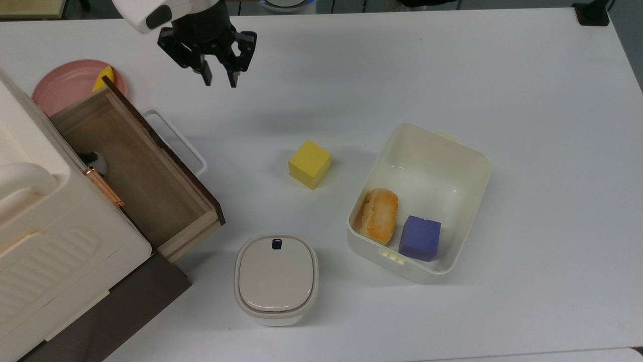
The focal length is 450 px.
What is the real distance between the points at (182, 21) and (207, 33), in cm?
3.3
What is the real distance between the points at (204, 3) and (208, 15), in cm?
2.5
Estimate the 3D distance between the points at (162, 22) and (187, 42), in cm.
10.5
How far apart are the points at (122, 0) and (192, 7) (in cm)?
7.4
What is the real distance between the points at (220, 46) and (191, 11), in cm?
9.8
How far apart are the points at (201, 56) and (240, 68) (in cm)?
5.8
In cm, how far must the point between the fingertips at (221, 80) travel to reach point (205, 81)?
2.5
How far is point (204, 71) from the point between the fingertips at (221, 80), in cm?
3.5
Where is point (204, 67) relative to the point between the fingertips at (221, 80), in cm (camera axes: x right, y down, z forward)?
-1.8, -1.3, -3.0
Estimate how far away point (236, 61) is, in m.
0.657
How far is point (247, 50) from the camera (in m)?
0.614
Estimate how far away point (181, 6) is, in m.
0.503
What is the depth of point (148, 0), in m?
0.489
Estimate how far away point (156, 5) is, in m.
0.488
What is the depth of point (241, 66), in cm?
65.0
